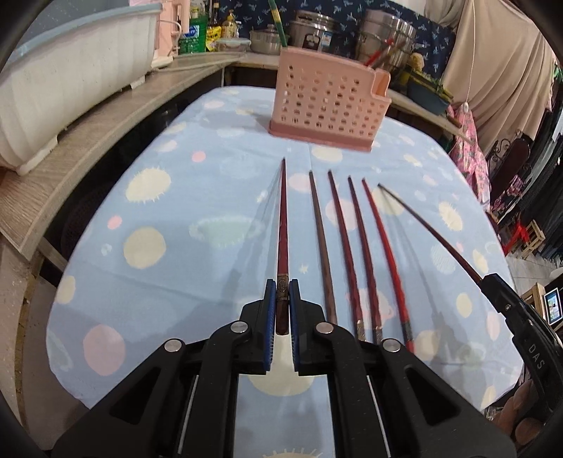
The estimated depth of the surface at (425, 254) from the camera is 22.6 cm.
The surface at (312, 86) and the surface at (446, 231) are 29.1 cm apart.
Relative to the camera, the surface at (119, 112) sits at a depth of 22.2 cm.
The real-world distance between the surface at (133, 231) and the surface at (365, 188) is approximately 28.9 cm.
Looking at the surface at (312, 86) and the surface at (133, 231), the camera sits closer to the surface at (133, 231).
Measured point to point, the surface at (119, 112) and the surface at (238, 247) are 28.1 cm apart.
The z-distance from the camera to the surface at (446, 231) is 25.8 cm.
